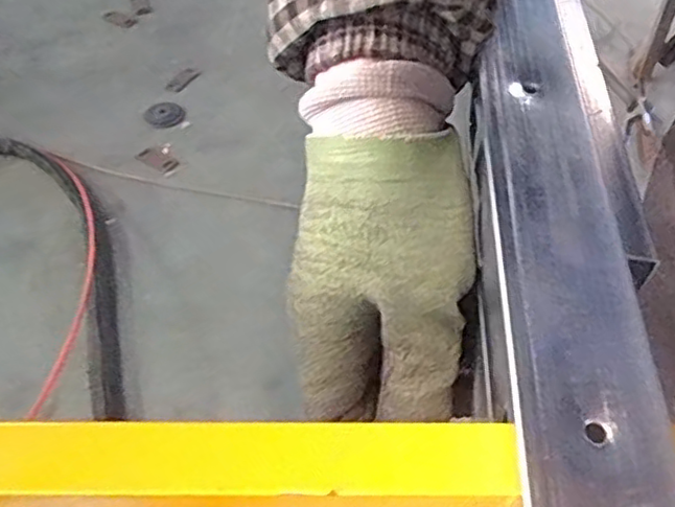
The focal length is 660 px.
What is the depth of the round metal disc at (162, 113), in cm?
153.3
